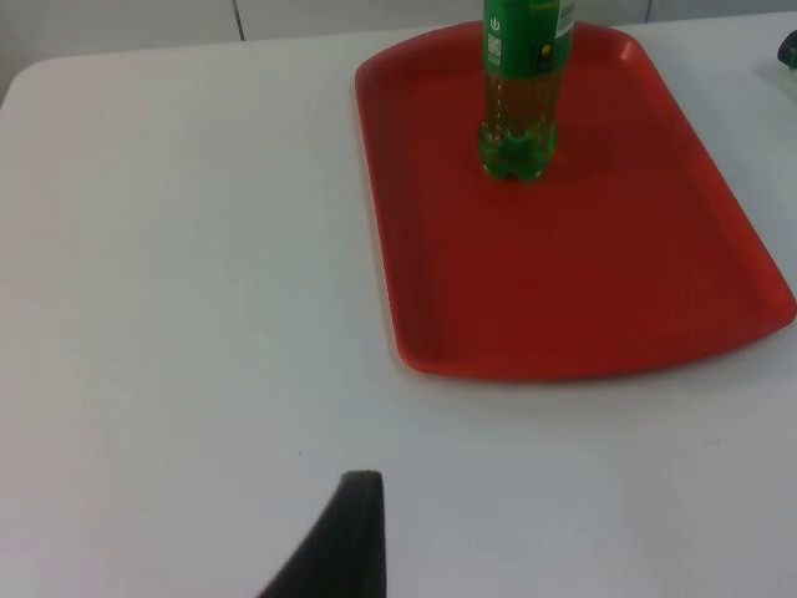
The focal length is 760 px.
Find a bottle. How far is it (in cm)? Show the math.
Pixel: (527, 31)
Edge pixels: (486, 87), (558, 90)
Span in the image = √((558 − 486)² + (90 − 87)²) = 72 px
True span ≈ 5.0 cm
Distance from the camera = focal length × true span / span in the image = 760 × 5.0 / 72 = 52.8 cm
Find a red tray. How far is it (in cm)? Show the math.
Pixel: (620, 264)
Edge pixels: (379, 225), (718, 170)
Span in the image = √((718 − 379)² + (225 − 170)²) = 343 px
True span ≈ 25.7 cm
Distance from the camera = focal length × true span / span in the image = 760 × 25.7 / 343 = 56.9 cm
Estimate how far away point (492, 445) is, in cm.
44.3
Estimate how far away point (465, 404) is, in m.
0.462
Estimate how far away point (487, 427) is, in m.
0.451
